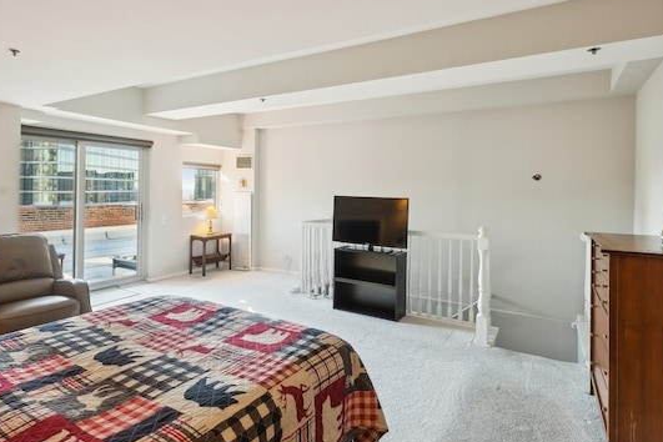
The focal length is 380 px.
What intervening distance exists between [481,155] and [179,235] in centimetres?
495

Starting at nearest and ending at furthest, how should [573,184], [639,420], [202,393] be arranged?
[202,393]
[639,420]
[573,184]

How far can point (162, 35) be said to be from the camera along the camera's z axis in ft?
7.86

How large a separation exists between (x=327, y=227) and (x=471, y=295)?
2066 mm

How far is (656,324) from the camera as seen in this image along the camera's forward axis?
1849 millimetres

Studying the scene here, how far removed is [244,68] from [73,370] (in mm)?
3447

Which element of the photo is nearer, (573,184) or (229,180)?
(573,184)

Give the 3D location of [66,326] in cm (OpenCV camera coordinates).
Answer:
(-150, 60, 212)

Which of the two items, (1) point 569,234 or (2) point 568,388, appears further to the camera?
(1) point 569,234

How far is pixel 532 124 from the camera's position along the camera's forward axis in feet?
15.8

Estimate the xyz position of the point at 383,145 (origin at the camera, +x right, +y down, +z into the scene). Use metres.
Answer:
(0.80, -1.17, 5.77)

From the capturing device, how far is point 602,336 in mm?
2228

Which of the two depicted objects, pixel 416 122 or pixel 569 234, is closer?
pixel 569 234

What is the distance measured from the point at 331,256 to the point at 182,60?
3426mm

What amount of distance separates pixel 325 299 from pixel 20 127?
13.9ft

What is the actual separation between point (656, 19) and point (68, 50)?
3.87 metres

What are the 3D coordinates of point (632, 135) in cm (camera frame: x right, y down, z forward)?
(339, -97, 430)

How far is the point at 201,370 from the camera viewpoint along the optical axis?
1.66m

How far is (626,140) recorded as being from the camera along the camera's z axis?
434 cm

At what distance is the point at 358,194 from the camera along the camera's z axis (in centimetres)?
602

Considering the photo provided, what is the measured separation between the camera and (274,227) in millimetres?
6903

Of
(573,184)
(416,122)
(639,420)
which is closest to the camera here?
(639,420)

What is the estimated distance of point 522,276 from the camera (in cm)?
495
